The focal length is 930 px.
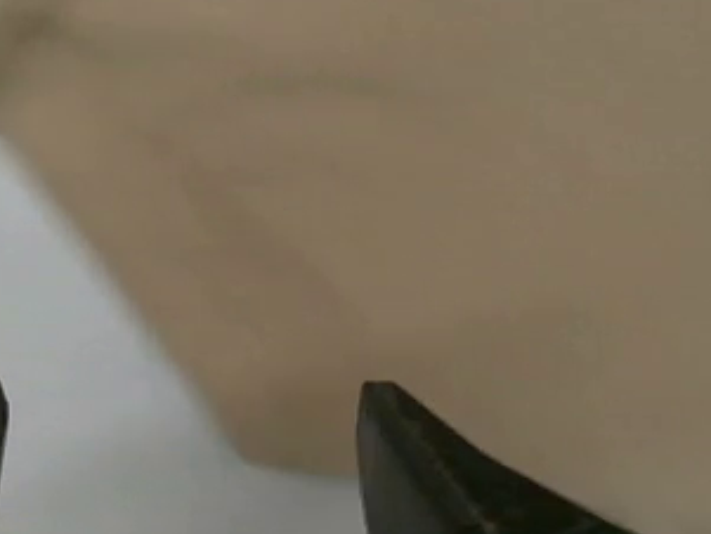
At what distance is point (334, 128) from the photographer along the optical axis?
0.338 m

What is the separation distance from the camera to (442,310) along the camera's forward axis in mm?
347

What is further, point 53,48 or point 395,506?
point 53,48

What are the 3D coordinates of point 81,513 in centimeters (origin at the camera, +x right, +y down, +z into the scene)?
(-10.6, 9.6, 34.6)

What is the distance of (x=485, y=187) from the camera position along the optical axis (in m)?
0.345

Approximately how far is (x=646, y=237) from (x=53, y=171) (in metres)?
0.216

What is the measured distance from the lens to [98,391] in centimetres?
34.2

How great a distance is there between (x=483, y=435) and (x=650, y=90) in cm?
13.6

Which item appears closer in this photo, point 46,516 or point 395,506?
point 395,506

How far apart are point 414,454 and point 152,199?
0.243 metres

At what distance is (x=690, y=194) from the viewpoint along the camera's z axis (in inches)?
13.81

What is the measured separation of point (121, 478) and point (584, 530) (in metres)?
0.284

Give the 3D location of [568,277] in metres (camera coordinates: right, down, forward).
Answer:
(0.075, 0.004, 0.350)

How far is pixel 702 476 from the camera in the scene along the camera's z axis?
36.1 centimetres

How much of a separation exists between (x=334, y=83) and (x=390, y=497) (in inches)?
9.18

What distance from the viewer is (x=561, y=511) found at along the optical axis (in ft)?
0.312

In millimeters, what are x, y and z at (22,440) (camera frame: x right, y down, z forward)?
(-128, 67, 341)

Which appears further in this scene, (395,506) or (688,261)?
(688,261)

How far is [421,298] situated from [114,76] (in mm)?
138

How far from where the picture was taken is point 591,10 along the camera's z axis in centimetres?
34.2

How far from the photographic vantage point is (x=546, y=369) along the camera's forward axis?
0.352 m
